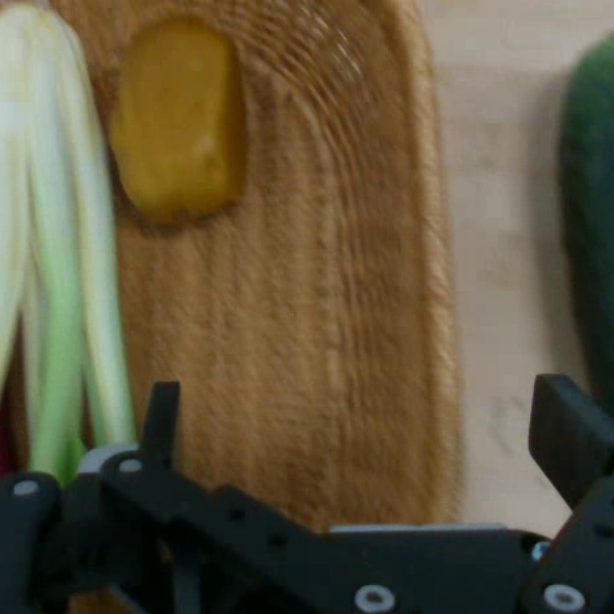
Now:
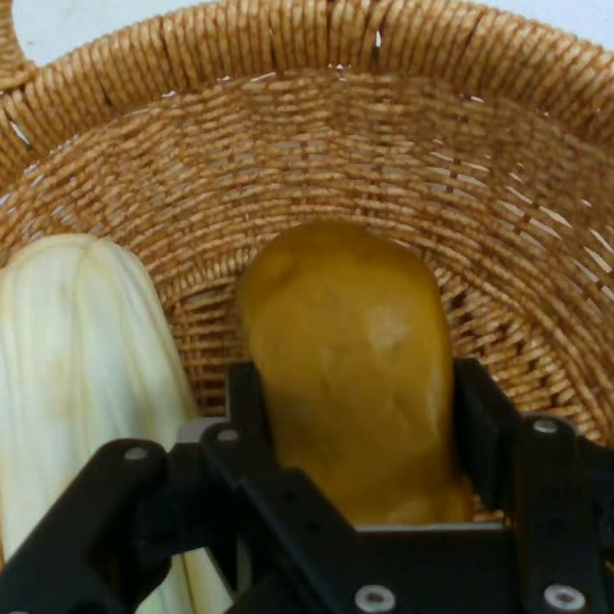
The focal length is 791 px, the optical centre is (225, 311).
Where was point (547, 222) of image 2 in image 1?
[318, 27]
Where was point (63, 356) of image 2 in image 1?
[17, 68]
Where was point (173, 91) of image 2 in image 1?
out of view
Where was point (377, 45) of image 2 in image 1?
out of view
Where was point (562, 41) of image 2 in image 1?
out of view
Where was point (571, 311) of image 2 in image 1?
[327, 84]
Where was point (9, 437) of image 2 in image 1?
out of view
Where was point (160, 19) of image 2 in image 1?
out of view
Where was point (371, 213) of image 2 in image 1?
[225, 23]
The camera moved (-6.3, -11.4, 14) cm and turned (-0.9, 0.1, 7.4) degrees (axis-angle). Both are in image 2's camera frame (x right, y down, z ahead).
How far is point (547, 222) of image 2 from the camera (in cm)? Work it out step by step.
In image 1: (318, 27)
Lens distortion: small
Without the rotation = (318, 27) rotated by (0.9, -0.1, -7.4) degrees = (279, 3)
Shift in x = 279 - 547 = -268 px
Pixels from centre = 279 - 225 = 54 px
Depth = (focal length * move right - pixels from centre * move ahead) / shift = (791 * (-6.3) - 54 * 14) / (-268) = (-4983.3 - 756) / (-268) = -5739.3 / (-268) = 21.4 cm
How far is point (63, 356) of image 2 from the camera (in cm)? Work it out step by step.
In image 1: (17, 68)
Lens distortion: small
Without the rotation = (17, 68) rotated by (0.9, -0.1, -7.4) degrees = (-16, 83)
Shift in y = 83 - 356 = -273 px
Pixels from centre = 83 - 311 = -228 px
Depth = (focal length * move down - pixels from centre * move ahead) / shift = (791 * (-11.4) - (-228) * 14) / (-273) = (-9017.4 - (-3192)) / (-273) = -5825.4 / (-273) = 21.3 cm
